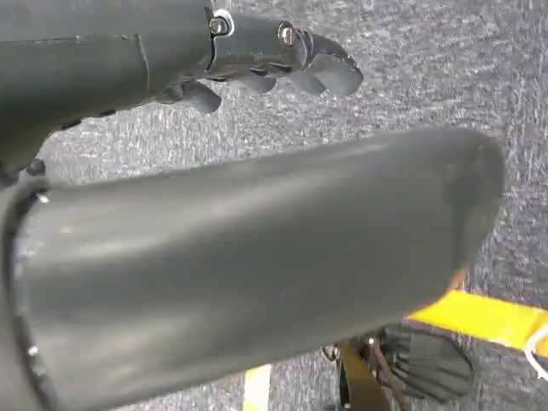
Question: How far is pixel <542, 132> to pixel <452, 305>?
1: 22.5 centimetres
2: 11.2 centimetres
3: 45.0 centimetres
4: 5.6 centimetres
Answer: 1

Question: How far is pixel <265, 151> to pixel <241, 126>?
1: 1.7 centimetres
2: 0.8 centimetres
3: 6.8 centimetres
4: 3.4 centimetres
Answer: 3

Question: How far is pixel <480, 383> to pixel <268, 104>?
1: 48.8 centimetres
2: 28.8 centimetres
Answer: 1

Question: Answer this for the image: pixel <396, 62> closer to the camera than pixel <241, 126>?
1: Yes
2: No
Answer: 1

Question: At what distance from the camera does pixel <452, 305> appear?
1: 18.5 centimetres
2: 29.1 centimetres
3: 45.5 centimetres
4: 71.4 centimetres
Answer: 3

